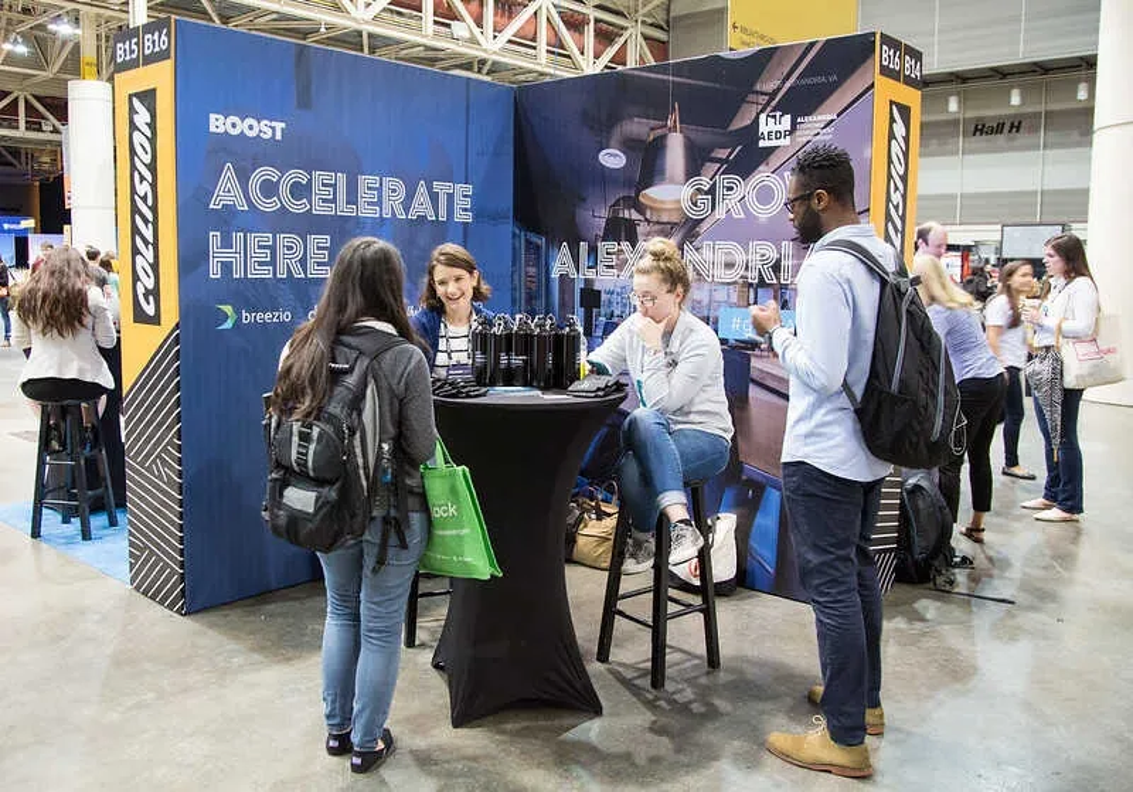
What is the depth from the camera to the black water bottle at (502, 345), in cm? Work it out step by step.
Opposite edges: (502, 313), (501, 385)
Real size across the line of sight ≈ 21.1 cm
Apparent size = sqrt((502 - 501)^2 + (385 - 313)^2) = 72 px
Focal length ≈ 1000 px
Distance from the camera = focal length * real size / apparent size = 1000 * 21.1 / 72 = 293.1 cm
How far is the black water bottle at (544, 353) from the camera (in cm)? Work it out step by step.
Opposite edges: (544, 316), (541, 390)
Real size across the line of sight ≈ 21.6 cm
Apparent size = sqrt((544 - 541)^2 + (390 - 316)^2) = 74 px
Distance from the camera = focal length * real size / apparent size = 1000 * 21.6 / 74 = 291.9 cm
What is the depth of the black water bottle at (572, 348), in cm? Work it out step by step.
Opposite edges: (568, 316), (570, 386)
Real size across the line of sight ≈ 20.6 cm
Apparent size = sqrt((570 - 568)^2 + (386 - 316)^2) = 70 px
Distance from the camera = focal length * real size / apparent size = 1000 * 20.6 / 70 = 294.3 cm
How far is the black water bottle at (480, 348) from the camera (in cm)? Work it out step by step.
Opposite edges: (482, 311), (478, 385)
Real size across the line of sight ≈ 22.2 cm
Apparent size = sqrt((482 - 478)^2 + (385 - 311)^2) = 74 px
Distance from the camera = focal length * real size / apparent size = 1000 * 22.2 / 74 = 300.0 cm
